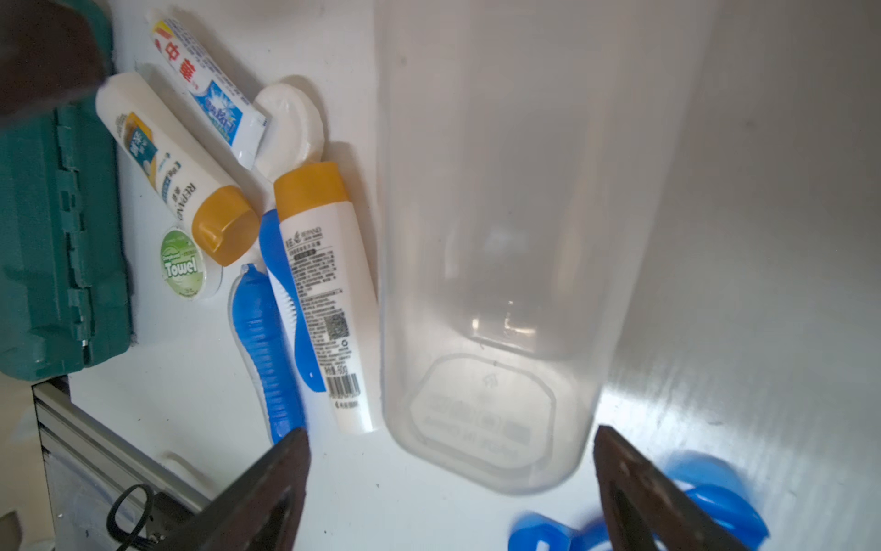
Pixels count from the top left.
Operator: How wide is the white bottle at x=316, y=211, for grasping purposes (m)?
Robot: 0.035 meters
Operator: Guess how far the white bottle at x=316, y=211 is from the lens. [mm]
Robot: 140 millimeters
